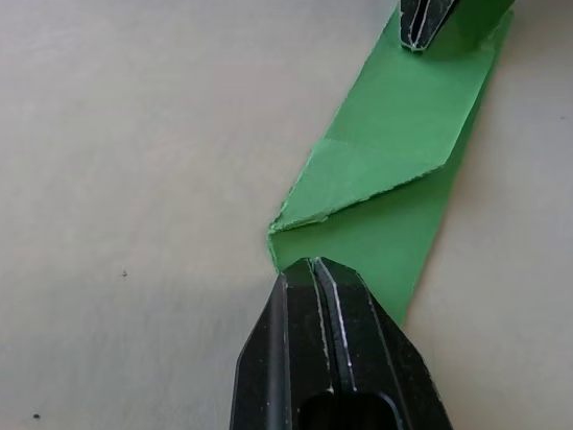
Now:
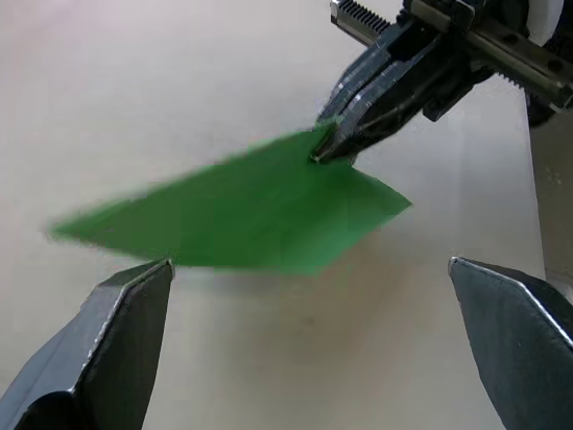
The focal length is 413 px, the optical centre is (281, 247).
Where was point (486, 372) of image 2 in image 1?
on the gripper
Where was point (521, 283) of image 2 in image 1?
on the gripper
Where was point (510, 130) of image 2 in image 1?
out of view
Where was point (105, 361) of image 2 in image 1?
on the gripper
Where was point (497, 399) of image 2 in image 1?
on the gripper
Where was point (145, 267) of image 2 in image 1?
on the gripper
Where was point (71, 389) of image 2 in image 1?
on the gripper
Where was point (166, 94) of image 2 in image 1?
out of view
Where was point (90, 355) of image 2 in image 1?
on the gripper
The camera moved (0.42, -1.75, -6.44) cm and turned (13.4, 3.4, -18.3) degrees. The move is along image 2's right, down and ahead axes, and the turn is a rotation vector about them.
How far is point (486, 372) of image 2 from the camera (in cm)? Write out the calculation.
In image 1: it moves with the camera, so can't triangulate
Depth ≈ 8.6 cm
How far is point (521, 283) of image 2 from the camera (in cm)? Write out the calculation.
In image 1: it moves with the camera, so can't triangulate
Depth ≈ 7.7 cm
